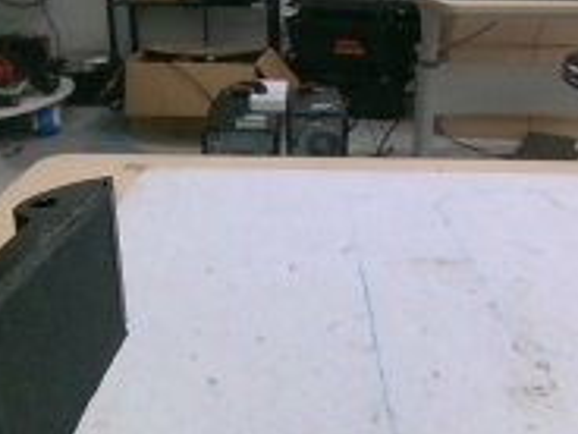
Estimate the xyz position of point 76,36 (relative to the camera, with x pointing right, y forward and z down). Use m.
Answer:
(-0.966, 3.115, -0.828)

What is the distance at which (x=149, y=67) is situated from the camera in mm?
2493

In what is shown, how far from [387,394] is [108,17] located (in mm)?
2914

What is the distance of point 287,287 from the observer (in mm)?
306

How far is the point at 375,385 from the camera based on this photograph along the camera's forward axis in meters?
0.242

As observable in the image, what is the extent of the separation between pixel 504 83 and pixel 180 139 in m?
1.219

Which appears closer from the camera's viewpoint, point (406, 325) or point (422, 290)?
point (406, 325)

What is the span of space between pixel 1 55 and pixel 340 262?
2864mm

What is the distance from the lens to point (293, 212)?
1.253ft

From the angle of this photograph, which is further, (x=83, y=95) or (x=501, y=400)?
(x=83, y=95)

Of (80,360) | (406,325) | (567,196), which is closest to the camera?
(80,360)

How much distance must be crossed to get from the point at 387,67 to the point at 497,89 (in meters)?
0.946

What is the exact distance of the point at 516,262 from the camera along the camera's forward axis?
0.326 metres

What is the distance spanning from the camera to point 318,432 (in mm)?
221

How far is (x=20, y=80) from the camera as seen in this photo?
260.8 cm

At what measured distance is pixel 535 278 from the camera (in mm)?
311

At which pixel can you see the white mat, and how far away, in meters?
(403, 328), 0.274 meters

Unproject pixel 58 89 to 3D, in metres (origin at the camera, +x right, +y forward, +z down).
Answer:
(-0.916, 2.725, -0.509)
